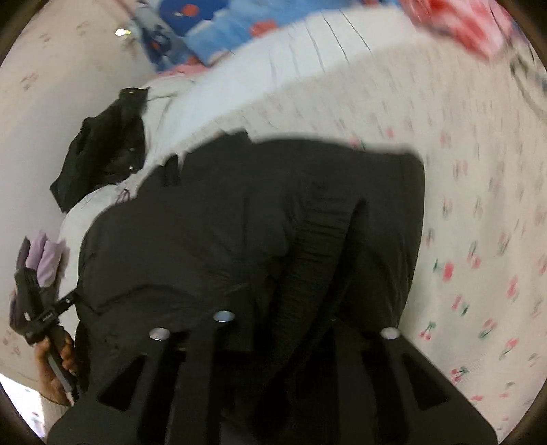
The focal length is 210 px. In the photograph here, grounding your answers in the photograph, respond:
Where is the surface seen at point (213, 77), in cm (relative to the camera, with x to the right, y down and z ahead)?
(-17.0, -41.8, 48.9)

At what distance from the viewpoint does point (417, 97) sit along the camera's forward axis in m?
0.161

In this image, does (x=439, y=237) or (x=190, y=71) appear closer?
(x=439, y=237)

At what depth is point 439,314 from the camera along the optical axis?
0.292 feet

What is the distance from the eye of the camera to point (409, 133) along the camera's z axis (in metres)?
0.153

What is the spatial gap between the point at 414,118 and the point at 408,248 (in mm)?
137

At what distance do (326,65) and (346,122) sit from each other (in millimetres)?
194

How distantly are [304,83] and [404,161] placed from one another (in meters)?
0.239

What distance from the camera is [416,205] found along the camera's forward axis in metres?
0.124

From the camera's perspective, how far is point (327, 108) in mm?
231

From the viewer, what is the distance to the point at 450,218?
0.107 metres

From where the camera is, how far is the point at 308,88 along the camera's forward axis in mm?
278

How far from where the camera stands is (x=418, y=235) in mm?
115

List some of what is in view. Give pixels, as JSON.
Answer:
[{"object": "jacket", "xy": [212, 225]}]

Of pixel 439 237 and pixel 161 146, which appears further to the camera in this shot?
pixel 161 146

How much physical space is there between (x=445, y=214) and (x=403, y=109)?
0.126m

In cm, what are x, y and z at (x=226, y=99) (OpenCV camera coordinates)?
(-10.3, -27.5, 40.5)

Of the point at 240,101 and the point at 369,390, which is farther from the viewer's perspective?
the point at 240,101
